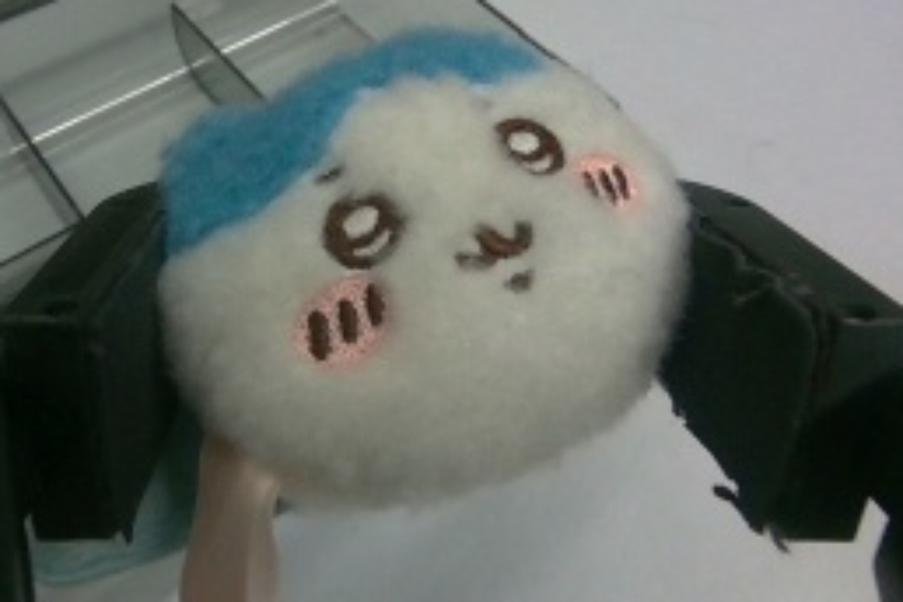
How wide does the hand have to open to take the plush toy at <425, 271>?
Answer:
Measured across, the plush toy at <425, 271> comes to 5.3 centimetres.
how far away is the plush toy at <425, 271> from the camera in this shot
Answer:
Looking through the camera, the plush toy at <425, 271> is about 6.6 centimetres away.
